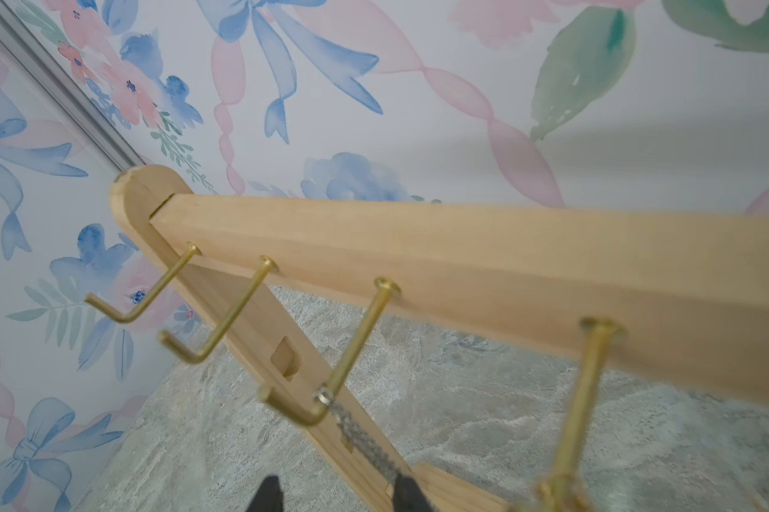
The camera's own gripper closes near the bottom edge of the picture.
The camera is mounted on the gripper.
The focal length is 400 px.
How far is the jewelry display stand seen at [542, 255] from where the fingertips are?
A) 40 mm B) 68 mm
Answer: B
